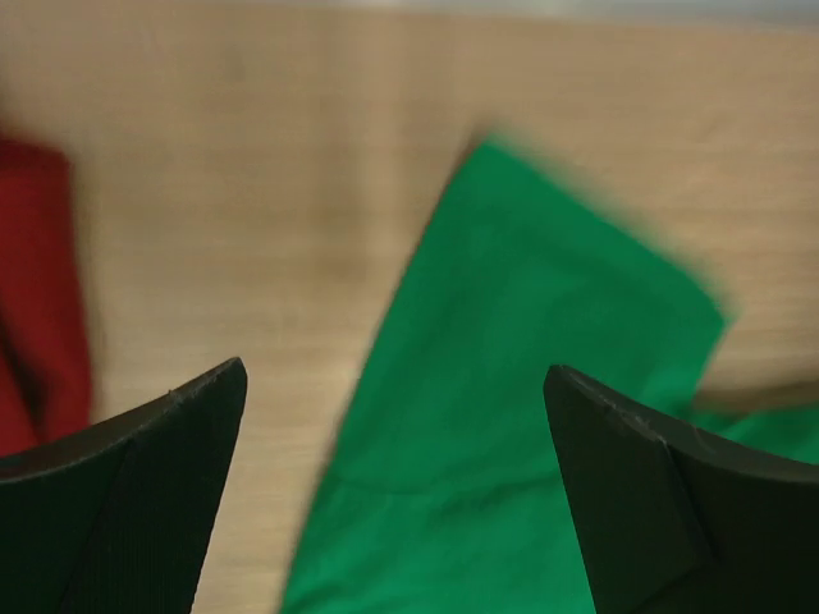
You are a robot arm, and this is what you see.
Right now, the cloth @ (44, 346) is 16.9cm from the gripper tips.
